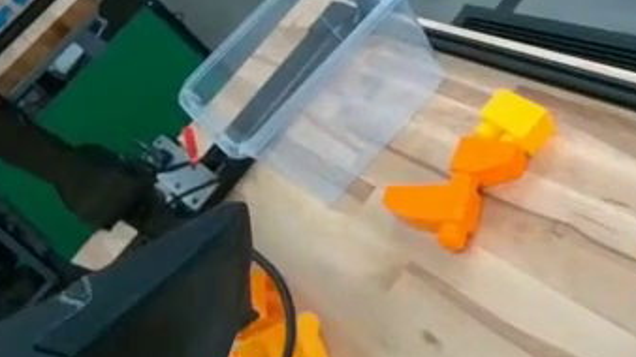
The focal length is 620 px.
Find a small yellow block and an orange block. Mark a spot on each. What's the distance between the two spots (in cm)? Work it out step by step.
Small yellow block: pixel (514, 121), depth: about 59.4 cm
Orange block: pixel (439, 207), depth: about 57.7 cm
Offset across the image: about 11.0 cm
Depth offset = 59.4 - 57.7 = 1.7 cm
Distance = sqrt(offset across the image^2 + depth offset^2) = sqrt(11.0^2 + 1.7^2) = 11.1 cm
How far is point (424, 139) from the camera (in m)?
0.681
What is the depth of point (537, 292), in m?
0.516
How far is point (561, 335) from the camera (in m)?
0.486
